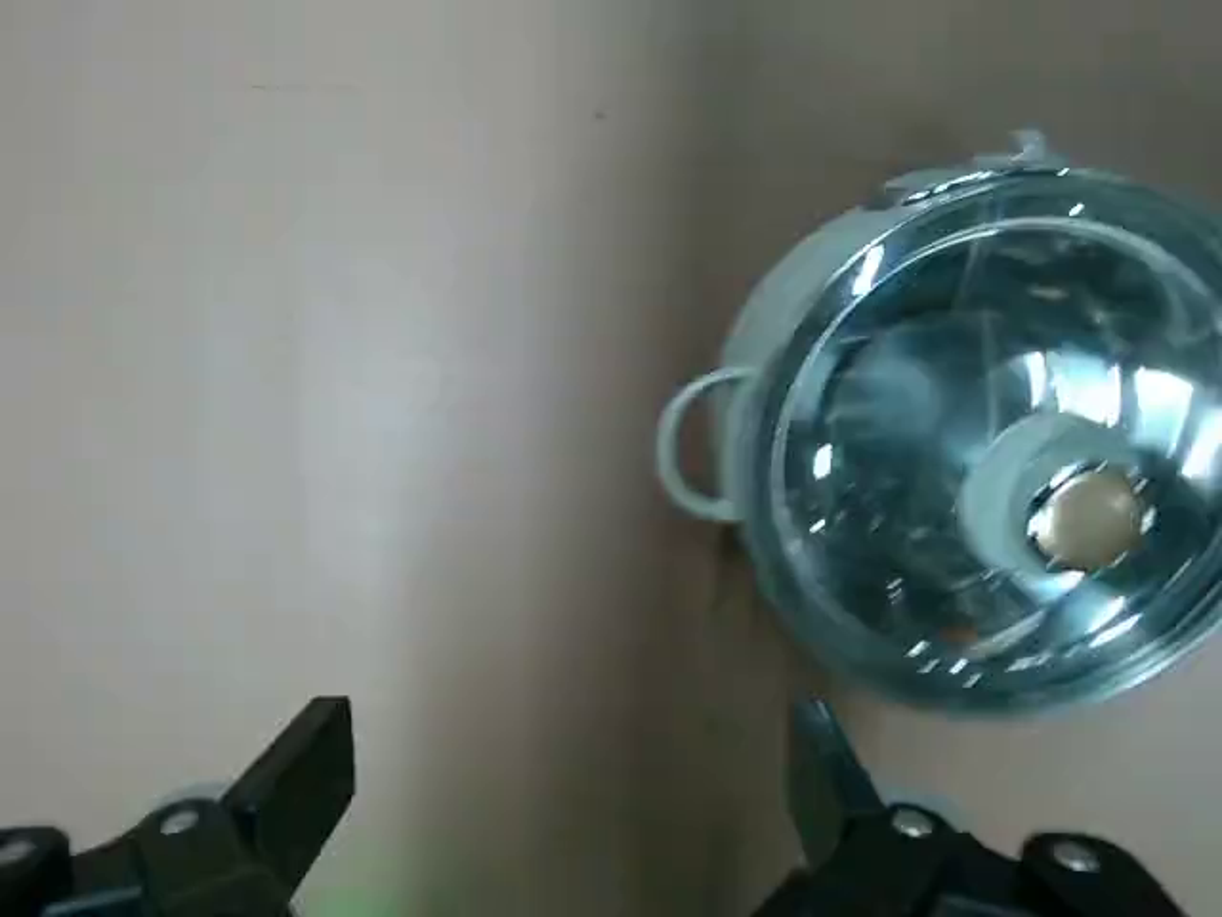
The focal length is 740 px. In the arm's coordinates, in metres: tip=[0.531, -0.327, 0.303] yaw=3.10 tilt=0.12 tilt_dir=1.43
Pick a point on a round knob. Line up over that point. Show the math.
Round knob: pixel (1087, 518)
Where the gripper would land: (614, 428)
Gap right in the picture: about 0.169 m
Gap up in the picture: about 0.008 m (measured in the arm's xy plane; from this camera angle, the point appears below the landing spot)
Picture right, in the arm's axes = (cos(yaw), sin(yaw)) = (cos(3.10), sin(3.10)) = (-0.999, 0.042)
Picture up, in the arm's axes = (-sin(yaw), cos(yaw)) = (-0.042, -0.999)
Move = gap right * picture right + gap up * picture up = 0.169 * (-0.999, 0.042) + 0.008 * (-0.042, -0.999) = (-0.169, -0.001) m
New position = tip + move = (0.531, -0.327) + (-0.169, -0.001) = (0.362, -0.328) m
Distance to move = sqrt((-0.169)^2 + (-0.001)^2) = 0.169 m
Lined up to begin with (within 0.02 m)? 0.169 >= 0.02, so no
